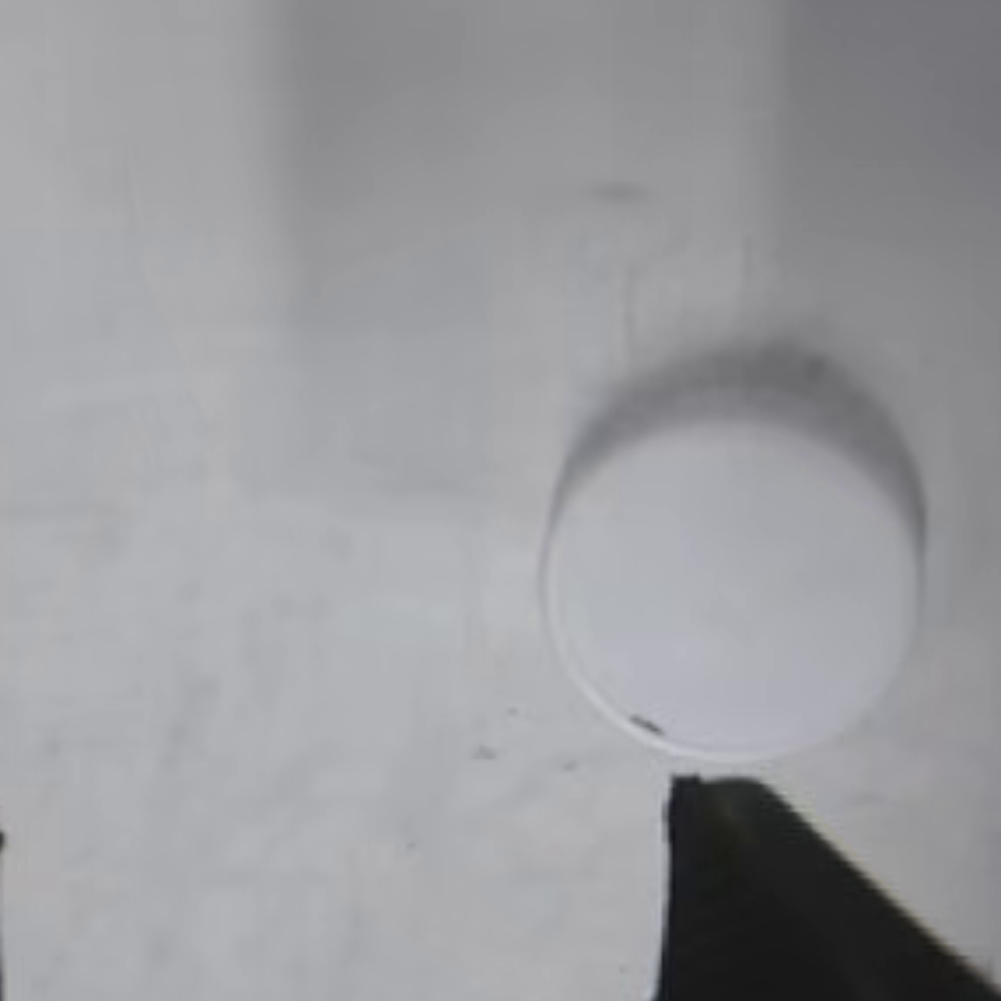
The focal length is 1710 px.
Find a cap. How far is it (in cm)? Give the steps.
Pixel: (736, 561)
Opposite edges: (540, 556), (922, 556)
Size in the image = 922 - 540 = 382 px
Actual size ≈ 3.9 cm
Distance = focal length × actual size / size in the image = 1710 × 3.9 / 382 = 17.5 cm
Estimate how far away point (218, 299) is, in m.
0.190
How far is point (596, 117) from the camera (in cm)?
17.3
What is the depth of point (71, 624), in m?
0.210
